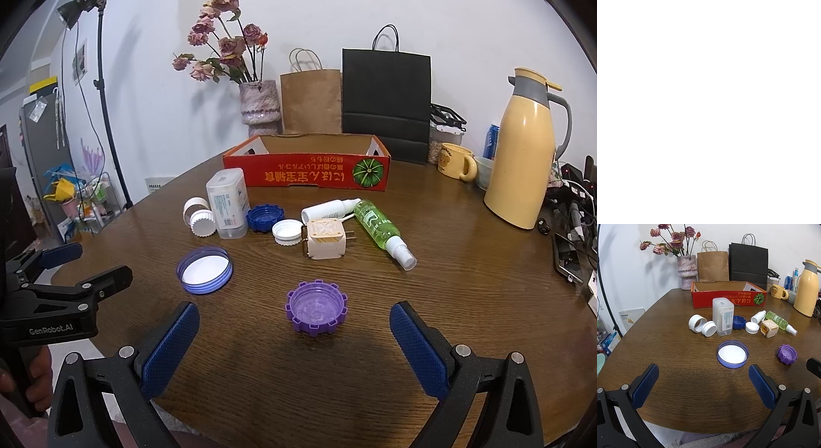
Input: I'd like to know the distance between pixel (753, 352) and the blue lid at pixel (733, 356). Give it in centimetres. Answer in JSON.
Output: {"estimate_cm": 5.3}
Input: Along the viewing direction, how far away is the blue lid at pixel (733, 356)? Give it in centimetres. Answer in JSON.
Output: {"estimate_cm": 21.7}
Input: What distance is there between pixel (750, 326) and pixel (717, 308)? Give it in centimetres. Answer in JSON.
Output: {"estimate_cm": 10.8}
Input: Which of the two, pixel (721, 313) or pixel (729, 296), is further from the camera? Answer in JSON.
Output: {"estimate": "pixel (729, 296)"}
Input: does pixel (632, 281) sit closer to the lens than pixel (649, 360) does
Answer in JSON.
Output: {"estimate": false}
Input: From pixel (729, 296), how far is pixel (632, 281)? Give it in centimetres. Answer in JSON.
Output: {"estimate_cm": 86.4}
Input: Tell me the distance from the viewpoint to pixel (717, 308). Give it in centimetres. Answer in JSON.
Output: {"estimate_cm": 23.8}
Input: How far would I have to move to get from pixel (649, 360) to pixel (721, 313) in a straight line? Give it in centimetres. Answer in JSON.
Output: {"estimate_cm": 19.8}
